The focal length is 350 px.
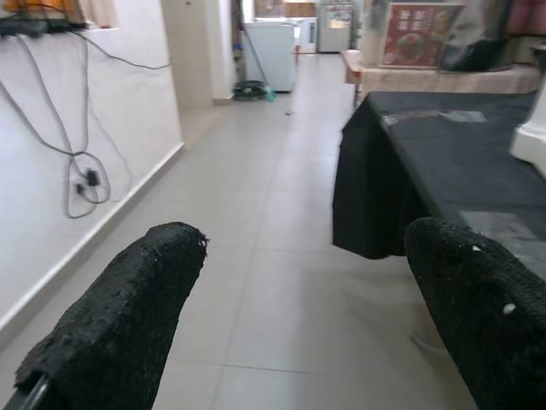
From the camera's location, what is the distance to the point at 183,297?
0.298ft

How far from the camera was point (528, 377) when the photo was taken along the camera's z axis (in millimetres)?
60

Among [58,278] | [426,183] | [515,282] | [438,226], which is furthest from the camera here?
[58,278]

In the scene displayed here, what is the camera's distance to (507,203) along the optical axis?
1.262ft

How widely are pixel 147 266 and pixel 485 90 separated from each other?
131.6 cm

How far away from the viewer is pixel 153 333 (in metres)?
0.072

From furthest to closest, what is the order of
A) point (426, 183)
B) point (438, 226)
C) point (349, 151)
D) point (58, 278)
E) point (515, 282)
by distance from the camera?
point (58, 278)
point (349, 151)
point (426, 183)
point (438, 226)
point (515, 282)

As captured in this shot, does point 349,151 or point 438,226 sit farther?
point 349,151

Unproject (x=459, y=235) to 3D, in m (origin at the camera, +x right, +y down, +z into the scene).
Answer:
(0.043, 0.007, 0.082)

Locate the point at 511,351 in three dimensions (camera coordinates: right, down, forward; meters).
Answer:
(0.043, 0.027, 0.063)

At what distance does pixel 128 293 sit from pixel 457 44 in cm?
129.2

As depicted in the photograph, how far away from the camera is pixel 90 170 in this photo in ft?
4.588

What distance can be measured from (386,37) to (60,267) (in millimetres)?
1398

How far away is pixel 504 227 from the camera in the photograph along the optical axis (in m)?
0.344

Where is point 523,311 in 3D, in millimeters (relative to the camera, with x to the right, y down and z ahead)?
(44, 19, 61)

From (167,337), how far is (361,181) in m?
0.868

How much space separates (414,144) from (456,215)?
203 mm

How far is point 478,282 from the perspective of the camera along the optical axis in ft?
0.233

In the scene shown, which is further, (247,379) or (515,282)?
(247,379)

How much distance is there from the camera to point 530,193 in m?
0.403

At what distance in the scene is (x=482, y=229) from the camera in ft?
1.122

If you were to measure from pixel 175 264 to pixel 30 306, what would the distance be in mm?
1355

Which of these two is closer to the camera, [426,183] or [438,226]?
[438,226]
